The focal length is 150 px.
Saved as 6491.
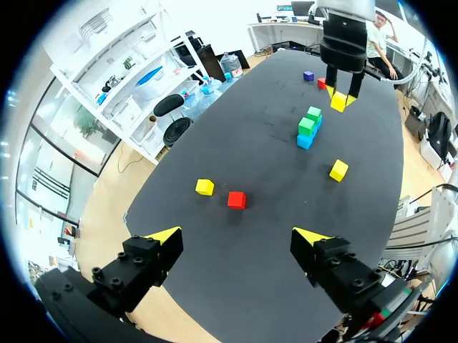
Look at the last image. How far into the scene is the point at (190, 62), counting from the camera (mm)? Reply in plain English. The photo places the point at (190, 62) at a depth of 1410 millimeters.
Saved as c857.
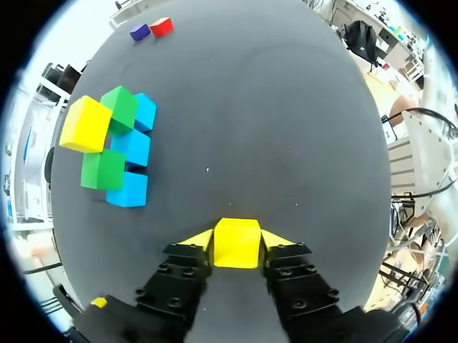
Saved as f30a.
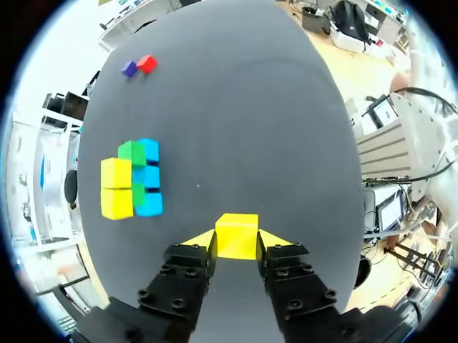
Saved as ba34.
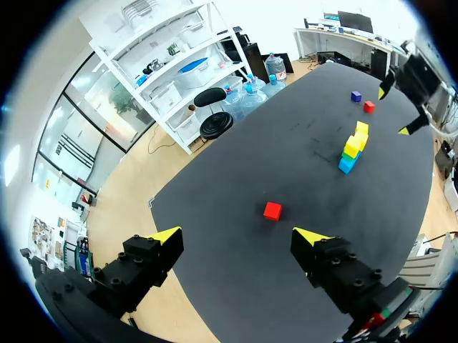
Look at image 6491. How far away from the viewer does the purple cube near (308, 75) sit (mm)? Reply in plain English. The photo places the purple cube near (308, 75) at a depth of 418 millimeters.
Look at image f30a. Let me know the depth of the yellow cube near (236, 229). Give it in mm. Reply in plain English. The camera depth at the yellow cube near (236, 229) is 107 millimeters.
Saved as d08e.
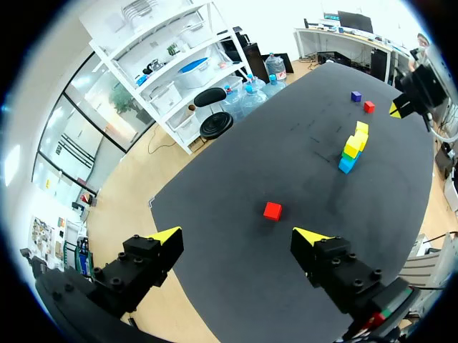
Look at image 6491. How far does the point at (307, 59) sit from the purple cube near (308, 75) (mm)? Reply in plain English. Between the purple cube near (308, 75) and the point at (307, 59), the distance is 253 millimeters.
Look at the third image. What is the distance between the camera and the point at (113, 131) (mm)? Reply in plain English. The estimated depth of the point at (113, 131) from the camera is 236 millimeters.
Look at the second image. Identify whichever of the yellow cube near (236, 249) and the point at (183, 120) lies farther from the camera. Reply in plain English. Of the yellow cube near (236, 249) and the point at (183, 120), the one sitting further away is the point at (183, 120).
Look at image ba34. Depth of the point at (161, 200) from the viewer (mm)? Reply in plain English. The point at (161, 200) lies at roughly 478 millimeters from the camera.
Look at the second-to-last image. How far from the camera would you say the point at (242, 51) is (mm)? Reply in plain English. The distance from the camera to the point at (242, 51) is 1242 millimeters.
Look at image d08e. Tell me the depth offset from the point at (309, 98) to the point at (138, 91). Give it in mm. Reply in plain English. Along the depth axis, the point at (138, 91) lies beyond the point at (309, 98) by 508 millimeters.
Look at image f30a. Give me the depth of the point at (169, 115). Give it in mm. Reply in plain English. In camera coordinates, the point at (169, 115) has a depth of 208 millimeters.
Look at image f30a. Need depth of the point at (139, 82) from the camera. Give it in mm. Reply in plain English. The distance from the camera to the point at (139, 82) is 233 millimeters.
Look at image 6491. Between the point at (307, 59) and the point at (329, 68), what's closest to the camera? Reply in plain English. Between the point at (307, 59) and the point at (329, 68), the one more in the foreground is the point at (329, 68).
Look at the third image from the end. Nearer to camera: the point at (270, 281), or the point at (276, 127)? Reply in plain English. Between the point at (276, 127) and the point at (270, 281), the nearer to the camera turns out to be the point at (270, 281).
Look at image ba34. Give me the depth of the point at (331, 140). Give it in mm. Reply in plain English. The photo places the point at (331, 140) at a depth of 353 millimeters.
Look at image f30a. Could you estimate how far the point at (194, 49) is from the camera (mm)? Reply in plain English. The estimated depth of the point at (194, 49) from the camera is 213 millimeters.
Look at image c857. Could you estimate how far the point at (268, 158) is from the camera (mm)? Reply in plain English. Relative to the camera, the point at (268, 158) sits at a depth of 126 millimeters.
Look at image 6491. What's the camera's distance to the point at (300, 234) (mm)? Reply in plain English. The point at (300, 234) lies at roughly 91 millimeters from the camera.
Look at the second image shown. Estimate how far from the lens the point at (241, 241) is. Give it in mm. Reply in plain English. The estimated depth of the point at (241, 241) from the camera is 90 millimeters.
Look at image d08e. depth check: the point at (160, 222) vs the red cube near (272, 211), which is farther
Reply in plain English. Looking at the point at (160, 222) and the red cube near (272, 211), the one further back is the point at (160, 222).
